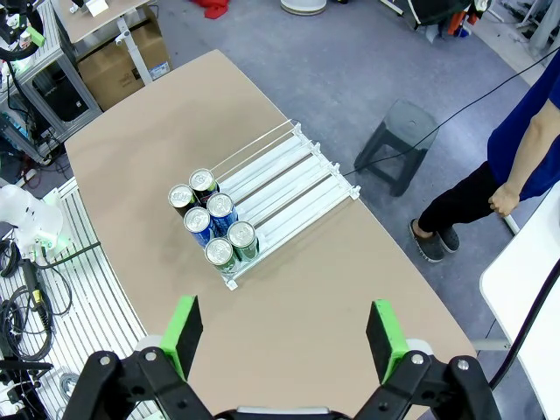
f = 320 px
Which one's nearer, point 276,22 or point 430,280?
point 430,280
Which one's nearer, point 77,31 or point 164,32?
point 77,31
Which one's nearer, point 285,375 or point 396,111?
point 285,375
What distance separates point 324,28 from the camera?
2.17m
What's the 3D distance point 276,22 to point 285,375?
2.46m
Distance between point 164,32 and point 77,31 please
1.06m
